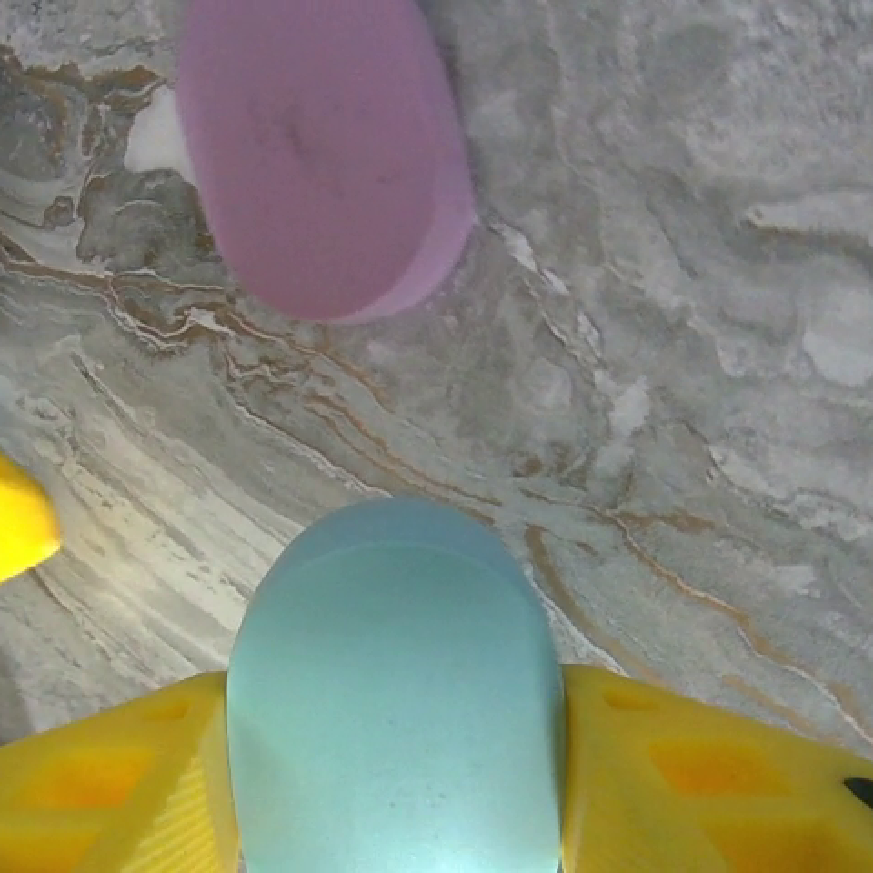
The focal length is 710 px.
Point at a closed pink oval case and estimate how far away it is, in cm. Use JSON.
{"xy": [324, 146], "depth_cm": 10.1}
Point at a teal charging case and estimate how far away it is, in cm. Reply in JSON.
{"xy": [395, 690], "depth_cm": 8.8}
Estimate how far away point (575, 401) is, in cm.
11.9
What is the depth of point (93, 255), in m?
0.16
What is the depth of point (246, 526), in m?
0.15
